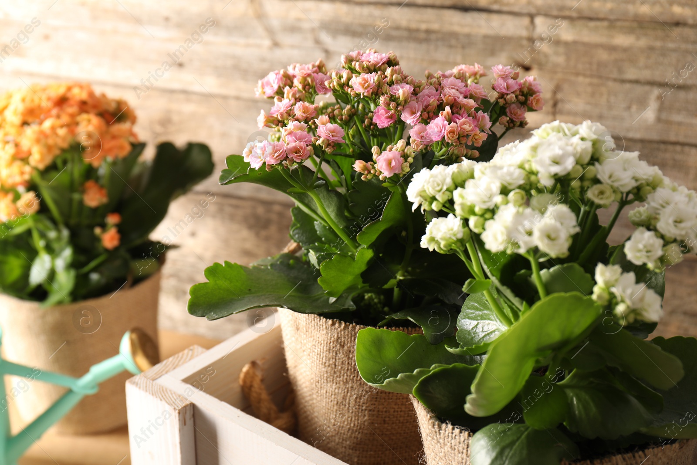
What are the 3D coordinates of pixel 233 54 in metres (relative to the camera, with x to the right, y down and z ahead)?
(-0.21, -0.32, 0.99)

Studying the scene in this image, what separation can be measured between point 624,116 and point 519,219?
574 mm

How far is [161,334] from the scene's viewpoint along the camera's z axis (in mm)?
1206

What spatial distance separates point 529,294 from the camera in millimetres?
375

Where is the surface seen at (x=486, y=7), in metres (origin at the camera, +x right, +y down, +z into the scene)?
(0.20, -0.33, 0.80)

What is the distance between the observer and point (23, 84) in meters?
1.18

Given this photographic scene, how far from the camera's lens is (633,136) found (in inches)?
30.8

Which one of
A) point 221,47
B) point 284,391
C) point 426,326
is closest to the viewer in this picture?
point 426,326

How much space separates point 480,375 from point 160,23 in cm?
96

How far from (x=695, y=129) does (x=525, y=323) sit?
613 mm

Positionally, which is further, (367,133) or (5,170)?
(5,170)

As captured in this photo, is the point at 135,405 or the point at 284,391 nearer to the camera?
the point at 135,405

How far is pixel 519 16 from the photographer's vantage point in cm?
79

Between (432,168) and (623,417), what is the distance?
255mm

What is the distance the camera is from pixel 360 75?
466 mm

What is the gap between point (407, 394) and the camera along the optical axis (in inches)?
20.9

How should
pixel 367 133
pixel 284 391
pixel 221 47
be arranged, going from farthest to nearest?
pixel 221 47
pixel 284 391
pixel 367 133

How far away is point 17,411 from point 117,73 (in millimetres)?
688

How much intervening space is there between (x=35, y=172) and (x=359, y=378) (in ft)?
2.12

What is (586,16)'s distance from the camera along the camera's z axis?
0.76 m

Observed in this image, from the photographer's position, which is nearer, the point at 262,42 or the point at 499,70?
the point at 499,70

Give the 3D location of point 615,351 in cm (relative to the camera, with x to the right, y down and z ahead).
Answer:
(17, 8, 34)

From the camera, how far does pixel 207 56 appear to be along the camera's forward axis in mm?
1010
